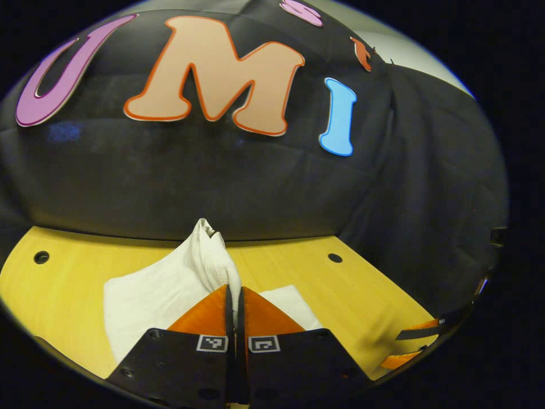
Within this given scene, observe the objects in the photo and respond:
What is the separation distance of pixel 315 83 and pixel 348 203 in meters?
0.484

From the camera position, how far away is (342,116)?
44.8cm

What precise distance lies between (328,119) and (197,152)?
0.356 metres

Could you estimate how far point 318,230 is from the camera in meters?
0.637

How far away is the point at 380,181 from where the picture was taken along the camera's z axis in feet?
2.355

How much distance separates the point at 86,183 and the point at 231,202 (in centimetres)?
32.5

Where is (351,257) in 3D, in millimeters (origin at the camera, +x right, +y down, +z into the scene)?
(289, 207, 585)

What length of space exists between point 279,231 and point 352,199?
1.108 ft

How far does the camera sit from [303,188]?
49.4 cm

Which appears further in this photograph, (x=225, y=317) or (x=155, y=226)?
(x=155, y=226)

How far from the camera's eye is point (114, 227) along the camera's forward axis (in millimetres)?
289

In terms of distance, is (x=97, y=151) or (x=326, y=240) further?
(x=326, y=240)

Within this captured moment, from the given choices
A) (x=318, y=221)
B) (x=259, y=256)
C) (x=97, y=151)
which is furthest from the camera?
(x=318, y=221)

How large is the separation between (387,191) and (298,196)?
19.92 inches

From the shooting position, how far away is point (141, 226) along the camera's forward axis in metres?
0.321

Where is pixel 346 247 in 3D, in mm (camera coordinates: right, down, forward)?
(288, 184, 642)

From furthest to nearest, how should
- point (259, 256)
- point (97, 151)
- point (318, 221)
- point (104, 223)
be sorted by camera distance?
point (318, 221) > point (259, 256) > point (104, 223) > point (97, 151)

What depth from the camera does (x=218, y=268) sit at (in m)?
0.155

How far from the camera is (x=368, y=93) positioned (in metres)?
0.465

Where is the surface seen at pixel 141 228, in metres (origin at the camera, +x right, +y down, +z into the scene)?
(-0.289, 0.062, 0.324)

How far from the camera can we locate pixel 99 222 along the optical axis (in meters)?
0.262

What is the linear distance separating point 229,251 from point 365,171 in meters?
0.577

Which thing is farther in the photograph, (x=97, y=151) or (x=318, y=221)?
(x=318, y=221)
